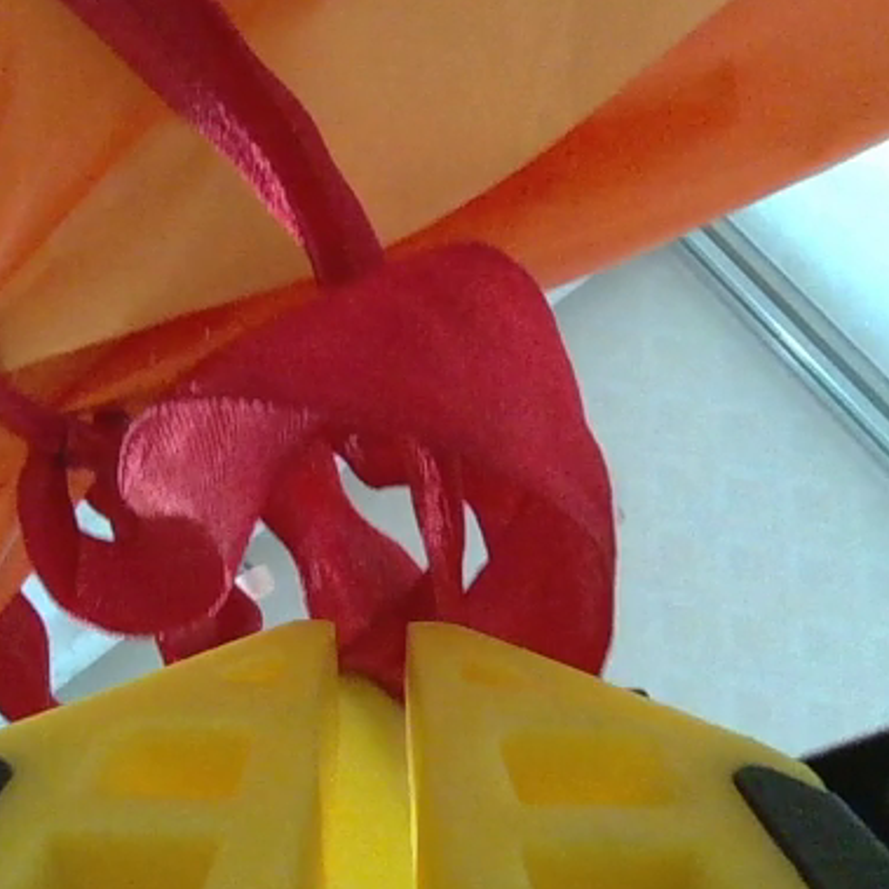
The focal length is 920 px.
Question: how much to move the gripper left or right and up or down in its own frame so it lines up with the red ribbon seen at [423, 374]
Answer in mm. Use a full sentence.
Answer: The alignment correction needed for the red ribbon seen at [423, 374] in the gripper's own frame is 5 mm right and 27 mm up.

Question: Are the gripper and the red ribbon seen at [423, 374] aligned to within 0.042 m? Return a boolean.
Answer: true

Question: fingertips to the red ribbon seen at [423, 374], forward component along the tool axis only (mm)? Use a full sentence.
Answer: The along-axis distance from the fingertips to the red ribbon seen at [423, 374] works out to 14 mm.

